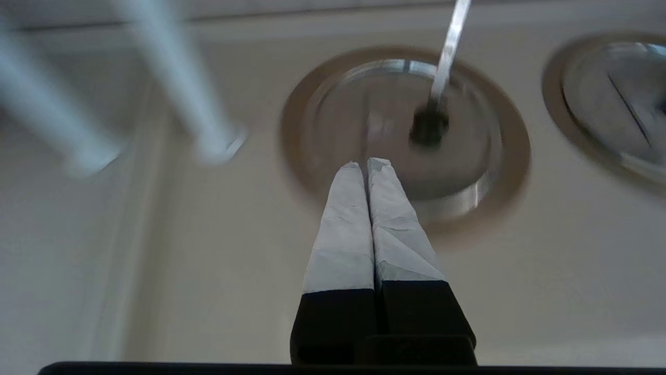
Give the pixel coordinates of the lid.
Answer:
[364, 130]

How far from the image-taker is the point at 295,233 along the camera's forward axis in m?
0.363

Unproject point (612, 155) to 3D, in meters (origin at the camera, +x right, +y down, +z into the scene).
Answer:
(0.337, -0.044, 0.402)

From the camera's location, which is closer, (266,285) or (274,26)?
(266,285)

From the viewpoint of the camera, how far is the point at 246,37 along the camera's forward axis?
0.515m

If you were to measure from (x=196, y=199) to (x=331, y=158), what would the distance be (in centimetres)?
16.1

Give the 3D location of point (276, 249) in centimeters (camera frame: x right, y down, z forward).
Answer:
(-6.0, 5.9, 35.4)

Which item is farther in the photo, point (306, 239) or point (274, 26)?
point (274, 26)

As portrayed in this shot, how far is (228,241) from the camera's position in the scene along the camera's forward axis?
1.177 feet

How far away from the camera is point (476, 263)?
345mm

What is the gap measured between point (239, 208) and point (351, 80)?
234 mm

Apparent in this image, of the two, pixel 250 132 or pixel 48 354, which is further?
pixel 250 132

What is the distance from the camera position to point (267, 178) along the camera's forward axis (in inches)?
15.61

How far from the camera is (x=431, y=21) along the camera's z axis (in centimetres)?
51.3

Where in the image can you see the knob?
[428, 126]

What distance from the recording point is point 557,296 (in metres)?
0.327

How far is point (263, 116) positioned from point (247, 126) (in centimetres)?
2.5

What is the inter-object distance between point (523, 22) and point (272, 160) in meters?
0.446

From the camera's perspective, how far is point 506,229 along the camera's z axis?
36.3cm
